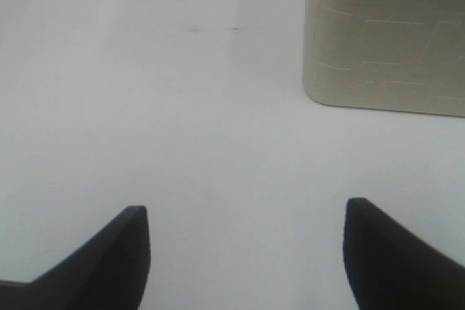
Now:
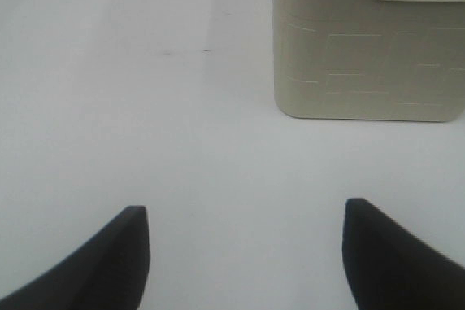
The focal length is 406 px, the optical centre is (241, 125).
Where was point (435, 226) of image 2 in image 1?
[462, 226]
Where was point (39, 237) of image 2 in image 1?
[61, 207]
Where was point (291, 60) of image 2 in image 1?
[323, 45]
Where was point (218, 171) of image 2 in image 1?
[240, 154]
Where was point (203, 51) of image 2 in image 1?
[231, 30]
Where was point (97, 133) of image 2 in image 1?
[122, 108]
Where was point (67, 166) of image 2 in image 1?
[91, 139]
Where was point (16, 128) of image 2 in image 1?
[43, 97]
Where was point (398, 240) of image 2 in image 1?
on the gripper
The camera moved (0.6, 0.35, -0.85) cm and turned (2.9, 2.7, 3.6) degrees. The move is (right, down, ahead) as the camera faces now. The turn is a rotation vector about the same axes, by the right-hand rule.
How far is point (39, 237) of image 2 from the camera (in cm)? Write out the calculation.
In image 1: (61, 207)
Lens distortion: small
Corrected for the turn = (61, 207) rotated by (-2.9, -2.7, -3.6) degrees = (42, 243)
Shift in y = 243 − 237 = 6 px, too small to triangulate
Depth ≈ 37.8 cm
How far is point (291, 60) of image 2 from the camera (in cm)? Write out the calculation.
In image 1: (323, 45)
Lens distortion: small
Corrected for the turn = (323, 45) rotated by (-2.9, -2.7, -3.6) degrees = (298, 62)
Shift in x = 298 − 291 = 7 px, too small to triangulate
Depth ≈ 39.5 cm
